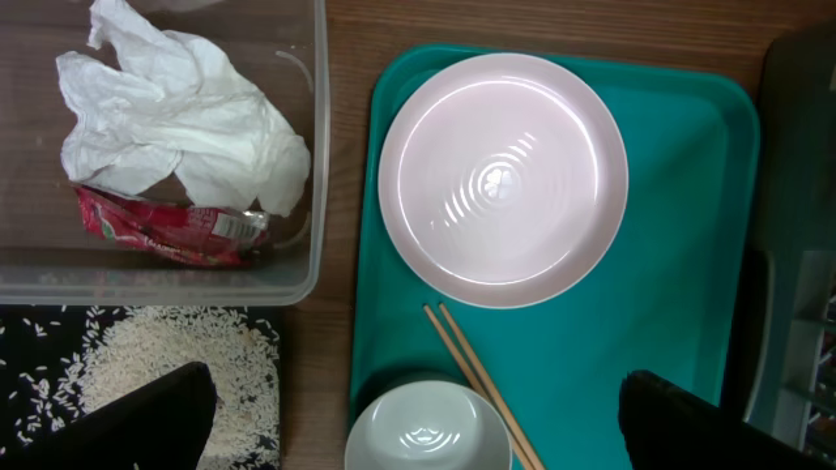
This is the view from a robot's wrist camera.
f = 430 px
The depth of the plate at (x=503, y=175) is 328 millimetres.
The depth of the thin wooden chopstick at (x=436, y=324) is 336 millimetres.
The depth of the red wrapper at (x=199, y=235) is 302 millimetres.
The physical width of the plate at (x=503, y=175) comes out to 186 millimetres.
